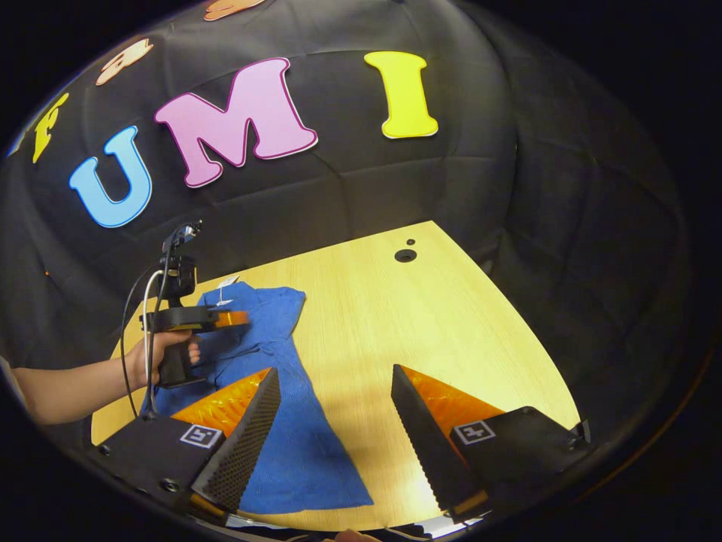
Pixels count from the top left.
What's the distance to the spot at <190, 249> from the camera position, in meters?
Maybe 0.61 m.
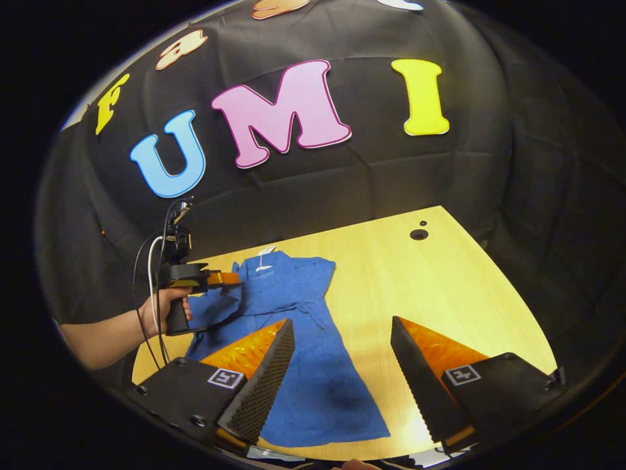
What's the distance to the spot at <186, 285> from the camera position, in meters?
Maybe 0.30 m.
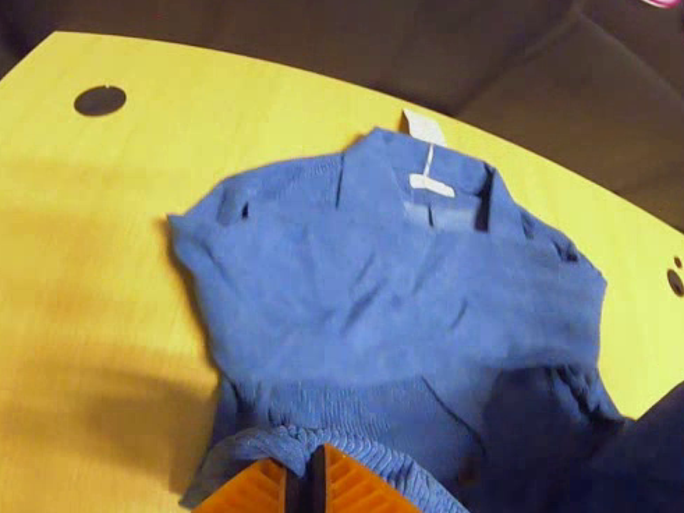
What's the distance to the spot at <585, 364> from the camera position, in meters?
Maybe 0.38 m.
